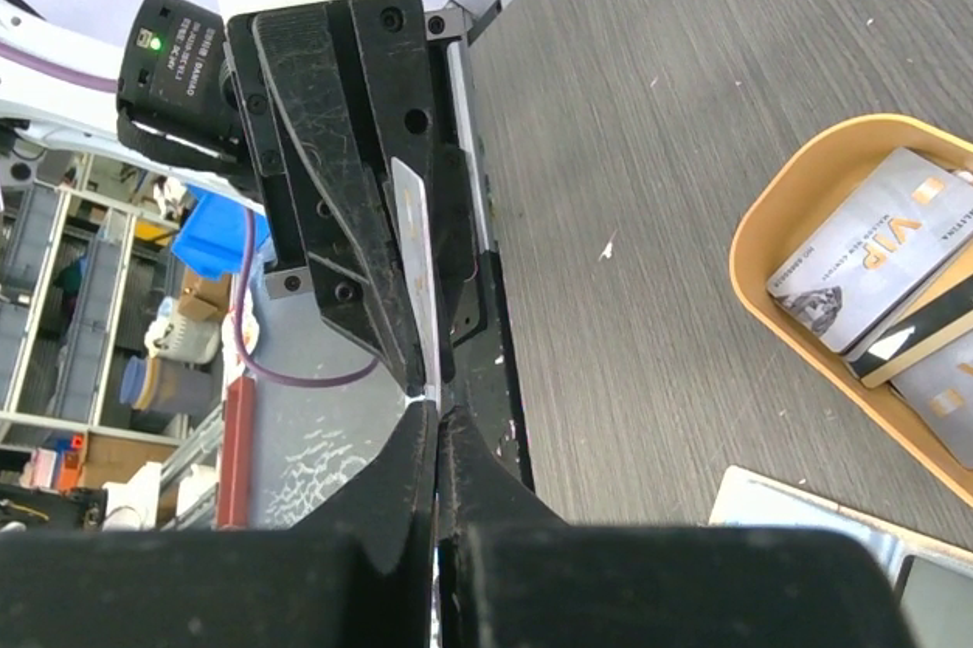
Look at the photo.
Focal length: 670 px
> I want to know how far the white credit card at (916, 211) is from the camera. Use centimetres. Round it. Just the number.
29
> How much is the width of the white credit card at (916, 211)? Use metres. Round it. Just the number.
0.05
